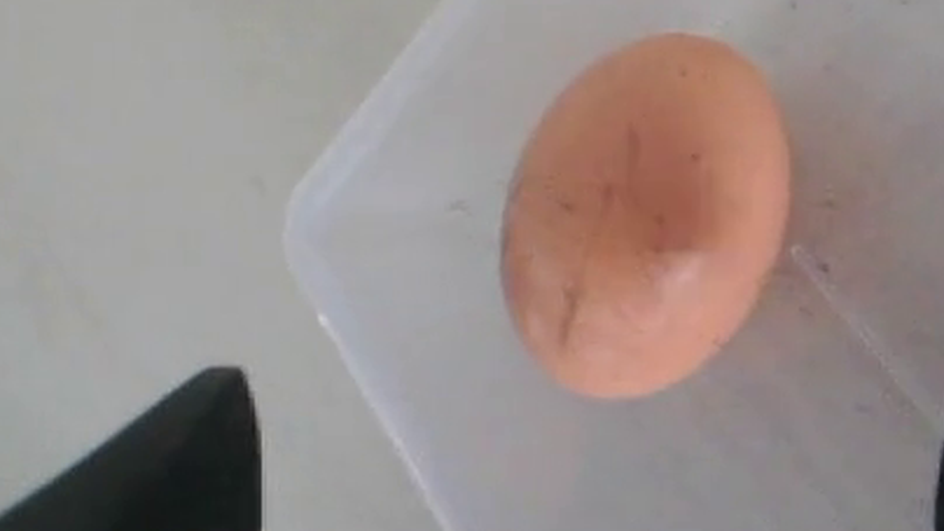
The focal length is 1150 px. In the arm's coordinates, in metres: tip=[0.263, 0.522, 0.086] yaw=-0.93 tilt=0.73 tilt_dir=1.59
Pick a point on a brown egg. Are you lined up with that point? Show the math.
Brown egg: pixel (646, 214)
Where the gripper would land, going straight down: (888, 367)
Offset right in the picture ≈ -0.017 m
Offset up in the picture ≈ 0.024 m
Picture right, in the arm's axes = (cos(yaw), sin(yaw)) = (cos(-0.93), sin(-0.93)) = (0.598, -0.802)
Picture up, in the arm's axes = (-sin(yaw), cos(yaw)) = (0.802, 0.598)
Move = offset right × picture right + offset up × picture up = -0.017 × (0.598, -0.802) + 0.024 × (0.802, 0.598) = (0.009, 0.028) m
Target = tip + move = (0.263, 0.522) + (0.009, 0.028) = (0.272, 0.550) m
Distance to move = √(0.009² + 0.028²) = 0.029 m
Lined up (within 0.02 m)? 0.029 ≥ 0.02, so no
